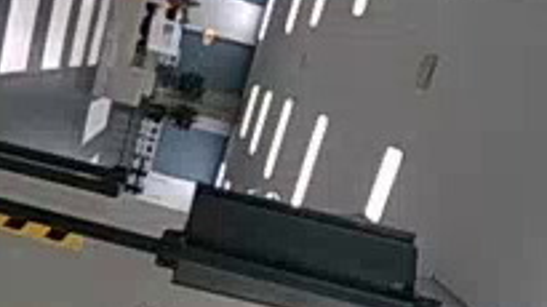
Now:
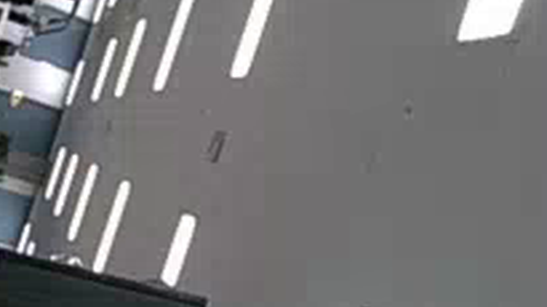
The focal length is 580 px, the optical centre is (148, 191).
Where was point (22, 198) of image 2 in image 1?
[217, 137]
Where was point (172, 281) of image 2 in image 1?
[375, 216]
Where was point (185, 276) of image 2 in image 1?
[390, 211]
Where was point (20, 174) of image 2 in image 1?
[214, 114]
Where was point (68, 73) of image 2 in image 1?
[259, 6]
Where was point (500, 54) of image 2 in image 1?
out of view
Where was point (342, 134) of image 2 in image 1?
out of view
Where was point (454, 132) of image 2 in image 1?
out of view
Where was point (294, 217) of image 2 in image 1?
[524, 146]
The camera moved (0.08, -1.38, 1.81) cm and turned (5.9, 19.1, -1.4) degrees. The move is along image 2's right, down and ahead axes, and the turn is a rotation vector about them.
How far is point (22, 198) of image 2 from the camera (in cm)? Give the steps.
Same point in image 1: (217, 137)
Lens distortion: small
With the camera's turn undone = (217, 137) rotated by (-5.9, -19.1, 1.4) degrees = (22, 196)
Disparity in y = 196 − 198 = -2 px, too small to triangulate
Depth by eye ≈ 937.6 cm
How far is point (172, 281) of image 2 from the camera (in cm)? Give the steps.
Same point in image 1: (375, 216)
Lens distortion: small
With the camera's turn undone = (375, 216) rotated by (-5.9, -19.1, 1.4) degrees = (171, 276)
Disparity in y = 276 − 281 = -5 px, too small to triangulate
Depth by eye ≈ 434.3 cm
